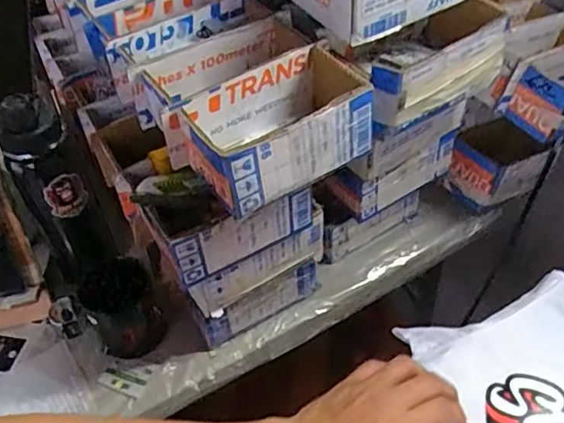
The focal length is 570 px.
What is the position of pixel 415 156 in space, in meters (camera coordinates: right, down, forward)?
(0.162, -0.067, 0.697)

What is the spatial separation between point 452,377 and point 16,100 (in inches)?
20.93

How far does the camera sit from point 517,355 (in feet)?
1.70

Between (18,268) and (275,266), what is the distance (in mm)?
355

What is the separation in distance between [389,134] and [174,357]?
37.3 cm

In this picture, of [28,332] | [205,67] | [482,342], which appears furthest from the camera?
[28,332]

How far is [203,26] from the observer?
0.63 meters

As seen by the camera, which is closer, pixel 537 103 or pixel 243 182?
pixel 243 182

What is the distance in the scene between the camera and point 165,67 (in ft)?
1.83

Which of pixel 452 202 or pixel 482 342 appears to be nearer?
pixel 482 342

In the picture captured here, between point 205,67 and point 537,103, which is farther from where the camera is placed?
point 537,103

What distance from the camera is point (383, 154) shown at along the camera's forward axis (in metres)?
0.64

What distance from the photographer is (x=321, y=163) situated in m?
0.52

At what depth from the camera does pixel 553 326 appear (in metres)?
0.54

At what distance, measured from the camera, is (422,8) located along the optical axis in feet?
1.86

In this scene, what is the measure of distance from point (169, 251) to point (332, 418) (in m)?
0.21

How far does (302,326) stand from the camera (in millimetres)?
740

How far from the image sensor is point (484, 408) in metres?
0.48

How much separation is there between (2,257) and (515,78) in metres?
0.68

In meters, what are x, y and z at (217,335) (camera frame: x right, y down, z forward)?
(-0.077, 0.149, 0.689)

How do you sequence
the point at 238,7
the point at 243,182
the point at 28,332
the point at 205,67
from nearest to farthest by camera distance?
1. the point at 243,182
2. the point at 205,67
3. the point at 238,7
4. the point at 28,332

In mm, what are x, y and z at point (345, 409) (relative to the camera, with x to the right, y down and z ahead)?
(48, 151, 439)

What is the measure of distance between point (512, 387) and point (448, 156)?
0.34 meters
